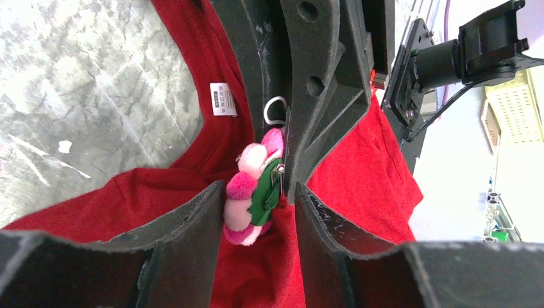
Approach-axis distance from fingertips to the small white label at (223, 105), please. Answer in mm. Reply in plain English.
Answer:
84 mm along the approach axis.
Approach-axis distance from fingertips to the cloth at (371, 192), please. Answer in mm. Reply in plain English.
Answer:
98 mm along the approach axis.
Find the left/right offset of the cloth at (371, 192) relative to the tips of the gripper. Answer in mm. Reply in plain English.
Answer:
127 mm to the right to line up with the cloth at (371, 192).
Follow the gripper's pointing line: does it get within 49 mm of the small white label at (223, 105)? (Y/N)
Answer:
Y.
